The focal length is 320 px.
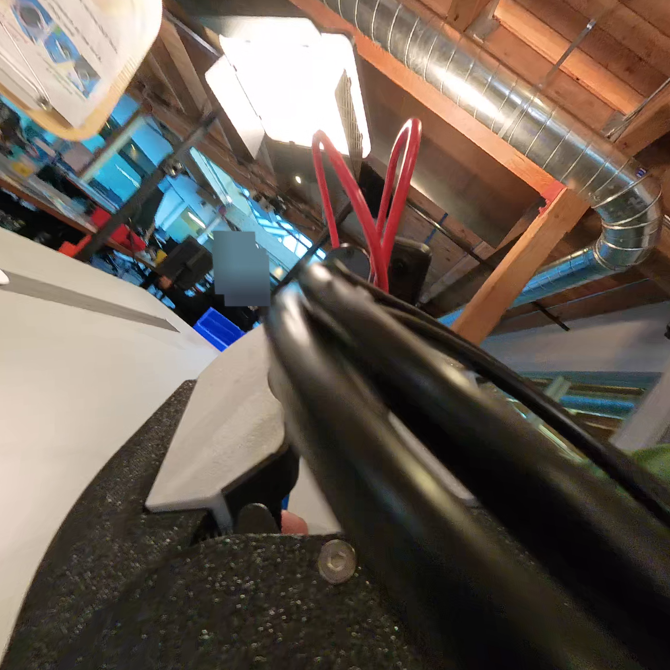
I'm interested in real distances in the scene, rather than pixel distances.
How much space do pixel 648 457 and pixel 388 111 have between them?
2.822 metres

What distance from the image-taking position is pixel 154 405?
314 mm

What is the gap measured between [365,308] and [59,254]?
25.96 inches

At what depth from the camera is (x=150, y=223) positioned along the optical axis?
9.100ft

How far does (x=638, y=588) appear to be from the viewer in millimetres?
44

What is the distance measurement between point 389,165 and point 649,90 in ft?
9.244

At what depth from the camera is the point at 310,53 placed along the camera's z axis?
52.4 cm

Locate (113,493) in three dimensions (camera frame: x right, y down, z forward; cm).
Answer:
(-4.4, 3.1, 6.3)

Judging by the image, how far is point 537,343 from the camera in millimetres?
3892

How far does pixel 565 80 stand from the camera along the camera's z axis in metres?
2.095

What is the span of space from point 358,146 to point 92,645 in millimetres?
712

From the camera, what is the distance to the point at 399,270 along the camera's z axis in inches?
10.73

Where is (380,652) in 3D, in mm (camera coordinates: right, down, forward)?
(6, 41, 40)

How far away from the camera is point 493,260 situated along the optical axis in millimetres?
3969

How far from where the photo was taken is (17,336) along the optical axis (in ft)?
0.839

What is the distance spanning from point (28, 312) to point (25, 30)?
0.262 meters

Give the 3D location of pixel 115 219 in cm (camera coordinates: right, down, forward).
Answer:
(-44.5, -23.3, 66.4)

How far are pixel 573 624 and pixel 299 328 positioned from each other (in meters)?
0.064
